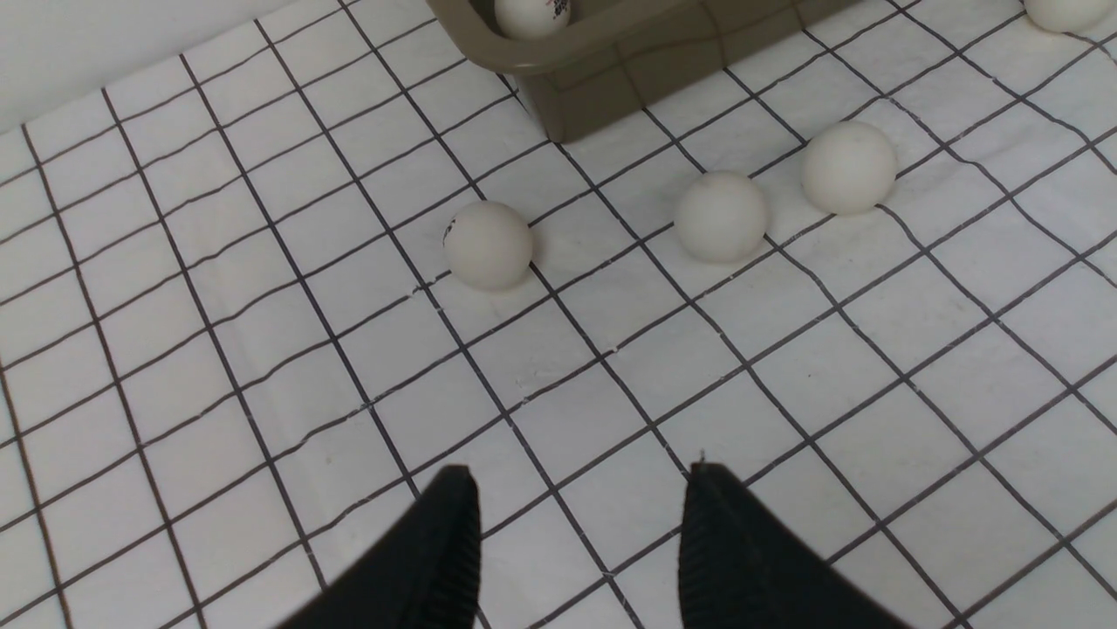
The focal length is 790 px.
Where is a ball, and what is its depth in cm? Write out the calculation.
Location: (851, 164)
Opposite edges: (802, 168), (898, 168)
Size in pixels = 898 - 802 = 96 px
Physical size ~ 4.0 cm
Distance from the camera = focal length * physical size / size in pixels = 790 * 4.0 / 96 = 32.9 cm
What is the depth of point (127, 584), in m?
0.32
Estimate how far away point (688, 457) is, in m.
0.32
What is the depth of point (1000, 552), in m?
0.29
